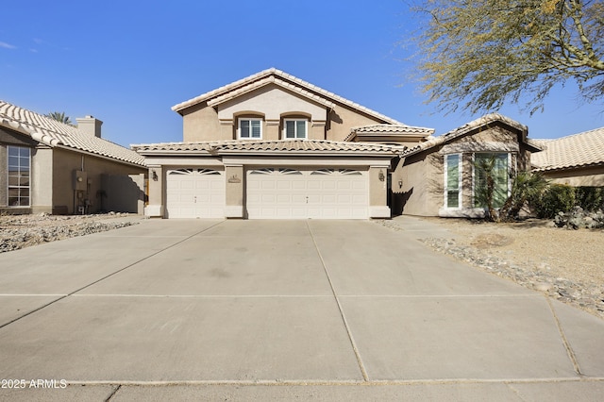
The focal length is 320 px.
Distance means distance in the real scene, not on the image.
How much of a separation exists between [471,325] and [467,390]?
1.30 m

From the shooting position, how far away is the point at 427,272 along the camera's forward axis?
5.89 m

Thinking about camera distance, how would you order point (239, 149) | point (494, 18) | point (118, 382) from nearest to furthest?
1. point (118, 382)
2. point (494, 18)
3. point (239, 149)

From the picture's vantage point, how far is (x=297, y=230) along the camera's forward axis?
429 inches

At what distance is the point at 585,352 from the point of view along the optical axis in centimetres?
317

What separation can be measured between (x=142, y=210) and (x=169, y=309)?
16.3 m

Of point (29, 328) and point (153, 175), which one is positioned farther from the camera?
point (153, 175)

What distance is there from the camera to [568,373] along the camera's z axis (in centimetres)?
284

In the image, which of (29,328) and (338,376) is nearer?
(338,376)

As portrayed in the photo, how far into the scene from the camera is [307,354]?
307 centimetres

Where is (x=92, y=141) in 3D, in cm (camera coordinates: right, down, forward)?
(-1435, -411, 2186)

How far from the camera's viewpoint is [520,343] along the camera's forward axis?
3328 millimetres

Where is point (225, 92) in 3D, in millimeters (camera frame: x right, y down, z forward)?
(-4669, -6559, 19328)

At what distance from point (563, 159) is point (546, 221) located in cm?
833

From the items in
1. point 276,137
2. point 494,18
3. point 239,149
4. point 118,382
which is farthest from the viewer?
point 276,137

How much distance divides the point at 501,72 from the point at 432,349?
31.1 ft

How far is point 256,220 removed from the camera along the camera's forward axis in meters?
14.0

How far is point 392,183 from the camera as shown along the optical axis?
19266 millimetres

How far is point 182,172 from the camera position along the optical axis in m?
14.9

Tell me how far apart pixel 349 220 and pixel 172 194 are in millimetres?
8232

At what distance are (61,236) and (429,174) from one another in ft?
46.9

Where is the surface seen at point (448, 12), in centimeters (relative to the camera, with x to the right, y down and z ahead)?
(446, -573, 969)
